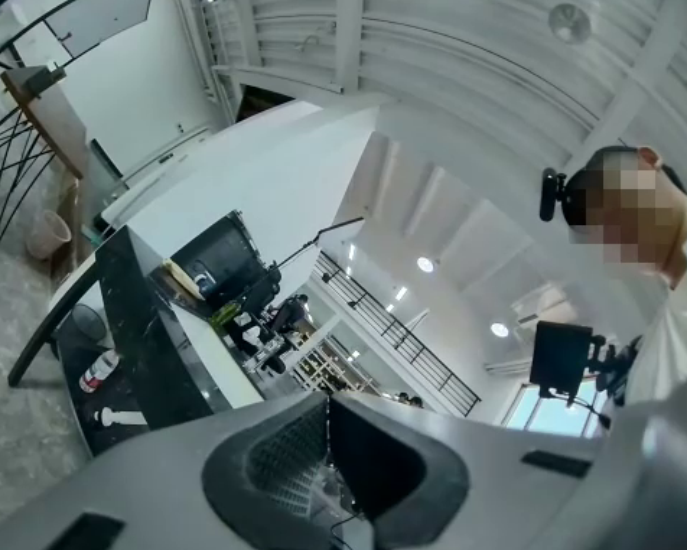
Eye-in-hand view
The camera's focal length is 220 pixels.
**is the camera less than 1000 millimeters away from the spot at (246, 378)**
Yes

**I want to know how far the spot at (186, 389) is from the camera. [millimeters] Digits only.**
334

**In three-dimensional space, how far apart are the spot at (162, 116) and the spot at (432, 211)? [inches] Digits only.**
259.2

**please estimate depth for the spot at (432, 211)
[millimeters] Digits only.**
5811

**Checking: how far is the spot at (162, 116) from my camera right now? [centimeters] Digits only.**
265.7

